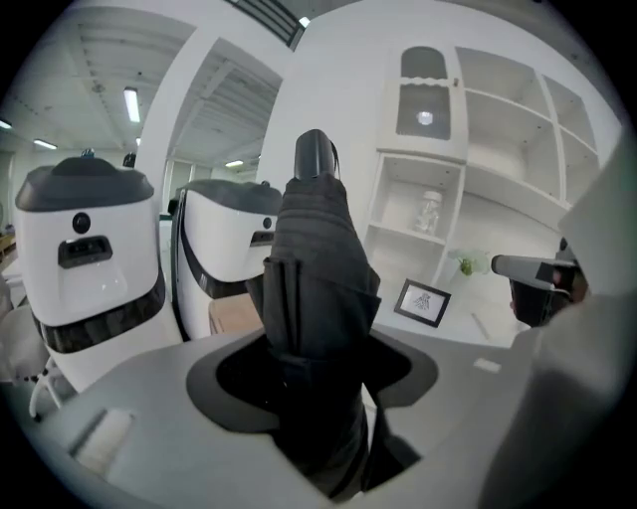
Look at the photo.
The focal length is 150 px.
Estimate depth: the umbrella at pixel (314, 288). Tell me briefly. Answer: Maybe 6.7 cm.
